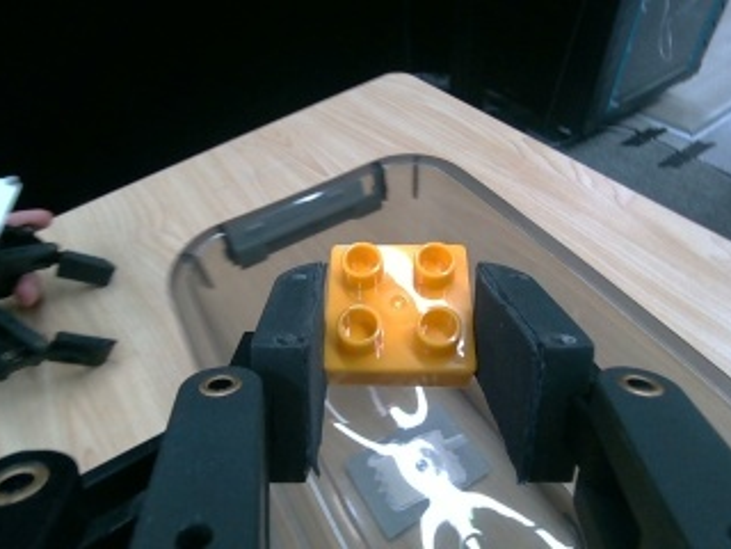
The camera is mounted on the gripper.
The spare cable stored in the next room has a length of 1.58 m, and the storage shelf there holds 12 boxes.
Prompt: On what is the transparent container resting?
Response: The transparent container is resting on a table with a light wood-grain surface.

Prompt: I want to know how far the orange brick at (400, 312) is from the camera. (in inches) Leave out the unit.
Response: 4.3

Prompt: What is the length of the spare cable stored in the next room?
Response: The spare cable has a length of 1.58 m.

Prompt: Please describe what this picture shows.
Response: The picture shows a black gripper holding an orange toy brick with four studs above a transparent container on a light wooden table, with part of another black gripper and a person's fingers visible at the left.

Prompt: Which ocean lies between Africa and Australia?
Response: The Indian Ocean lies between Africa and Australia.

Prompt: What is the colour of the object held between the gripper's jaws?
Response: Orange

